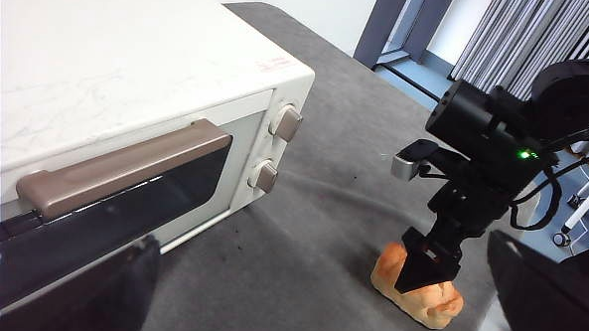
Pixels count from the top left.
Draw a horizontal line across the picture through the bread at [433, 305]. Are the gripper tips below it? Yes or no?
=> No.
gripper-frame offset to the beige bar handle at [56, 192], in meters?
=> Using the gripper's own axes, the move from the fingertips to the beige bar handle at [56, 192] is 0.143 meters to the left, 0.040 meters down and 0.109 meters forward.
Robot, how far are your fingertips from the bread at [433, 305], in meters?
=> The fingertips are 0.423 meters from the bread at [433, 305].
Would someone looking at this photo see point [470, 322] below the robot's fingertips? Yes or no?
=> Yes.
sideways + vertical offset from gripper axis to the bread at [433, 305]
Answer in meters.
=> The sideways and vertical offset from the gripper's axis to the bread at [433, 305] is 0.118 meters to the right and 0.277 meters down.
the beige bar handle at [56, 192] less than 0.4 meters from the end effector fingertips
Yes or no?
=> Yes.
